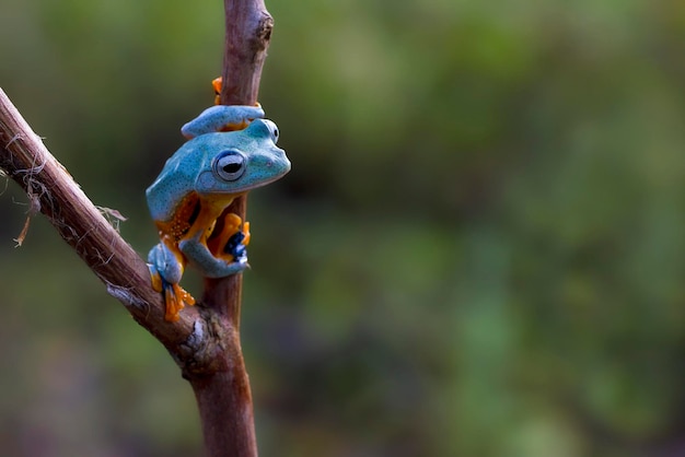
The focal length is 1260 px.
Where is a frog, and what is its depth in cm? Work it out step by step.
Position in the image: (209, 197)
Edge pixels: (165, 319), (246, 105)
Size in pixels = sqrt((246 - 165)^2 + (319 - 105)^2) = 229 px
Real size: about 5.8 cm
Depth = focal length * real size / size in pixels = 1260 * 5.8 / 229 = 31.9 cm
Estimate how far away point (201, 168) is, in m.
0.313
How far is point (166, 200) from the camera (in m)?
0.323
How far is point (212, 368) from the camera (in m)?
0.322
